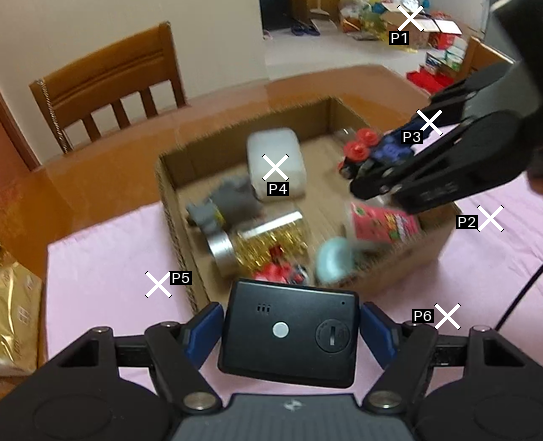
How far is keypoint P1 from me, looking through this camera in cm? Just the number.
236.8
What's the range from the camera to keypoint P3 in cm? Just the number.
21.3
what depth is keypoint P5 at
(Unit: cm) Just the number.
32.8
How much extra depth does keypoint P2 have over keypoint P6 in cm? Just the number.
6.6
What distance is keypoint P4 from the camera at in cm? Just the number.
34.7
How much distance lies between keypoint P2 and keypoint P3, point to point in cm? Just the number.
21.7
